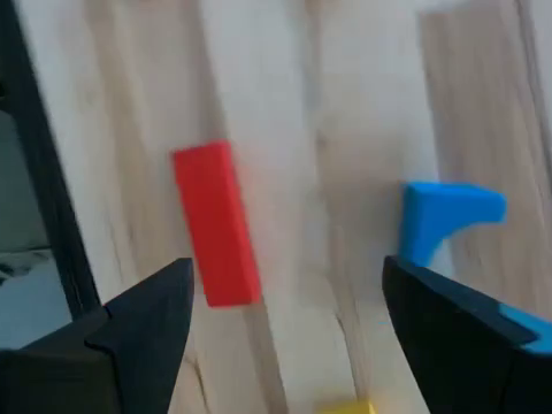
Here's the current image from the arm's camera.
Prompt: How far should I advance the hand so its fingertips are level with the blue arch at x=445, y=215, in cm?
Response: 2.9 centimetres.

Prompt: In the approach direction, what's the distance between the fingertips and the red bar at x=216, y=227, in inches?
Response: 2.6 inches.

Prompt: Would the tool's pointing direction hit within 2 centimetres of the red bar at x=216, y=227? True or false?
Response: False.

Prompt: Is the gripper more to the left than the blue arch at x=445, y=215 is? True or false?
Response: True.

